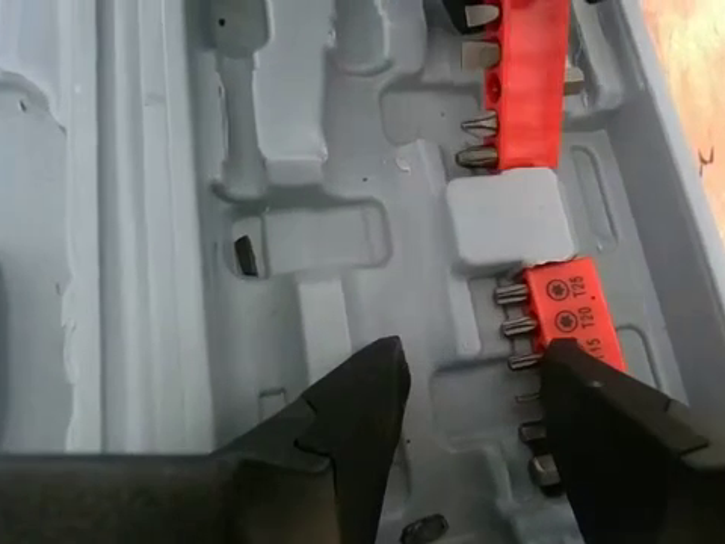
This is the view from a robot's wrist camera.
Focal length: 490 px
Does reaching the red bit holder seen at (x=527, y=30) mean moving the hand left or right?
right

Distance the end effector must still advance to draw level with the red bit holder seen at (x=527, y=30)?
2.4 centimeters

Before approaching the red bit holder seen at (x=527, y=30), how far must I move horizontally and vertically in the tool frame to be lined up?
1.2 centimeters right and 7.0 centimeters up

